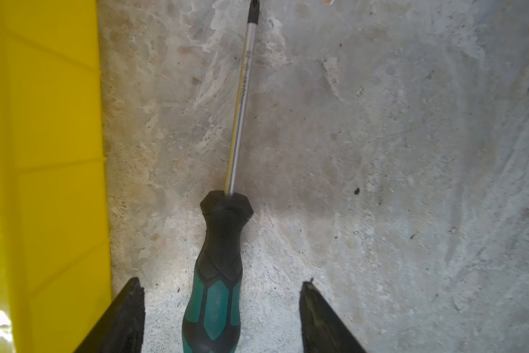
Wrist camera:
The forward distance from the fingertips along the tool axis to the screwdriver is 1.5 cm.
Laterally, the screwdriver lies away from the gripper tips by 0.9 cm to the left.
As shown by the wrist cam, the gripper reaches the screwdriver in aim by moving down.
